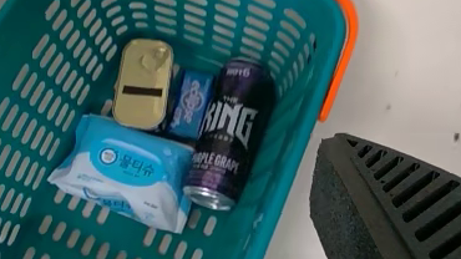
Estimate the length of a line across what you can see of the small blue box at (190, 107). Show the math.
Real span ≈ 7.9 cm
Endpoints: (182, 137), (200, 72)
Span in pixels = √((200 - 182)² + (137 - 72)²) = 67 px
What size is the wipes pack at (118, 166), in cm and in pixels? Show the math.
Real span ≈ 12.0 cm
Endpoints: (73, 150), (181, 190)
Span in pixels = √((181 - 73)² + (190 - 150)²) = 115 px
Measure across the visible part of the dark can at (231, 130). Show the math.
Real span ≈ 16.0 cm
Endpoints: (206, 207), (255, 62)
Span in pixels = √((255 - 206)² + (207 - 62)²) = 153 px
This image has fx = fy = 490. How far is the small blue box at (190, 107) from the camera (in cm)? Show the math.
Distance = focal length · real span / span in pixels = 490 · 7.9 / 67 = 57.8 cm
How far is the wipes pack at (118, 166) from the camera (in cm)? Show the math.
Distance = focal length · real span / span in pixels = 490 · 12.0 / 115 = 51.1 cm
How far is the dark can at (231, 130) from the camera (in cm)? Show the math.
Distance = focal length · real span / span in pixels = 490 · 16.0 / 153 = 51.2 cm
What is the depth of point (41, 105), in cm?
47.7
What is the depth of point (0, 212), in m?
0.472
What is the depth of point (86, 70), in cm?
53.1
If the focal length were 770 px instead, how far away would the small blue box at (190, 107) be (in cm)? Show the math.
Distance = focal length · real span / span in pixels = 770 · 7.9 / 67 = 90.8 cm
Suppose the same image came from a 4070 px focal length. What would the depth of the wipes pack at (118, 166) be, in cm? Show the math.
Distance = focal length · real span / span in pixels = 4070 · 12.0 / 115 = 424.7 cm
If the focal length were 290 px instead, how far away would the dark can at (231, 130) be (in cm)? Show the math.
Distance = focal length · real span / span in pixels = 290 · 16.0 / 153 = 30.3 cm
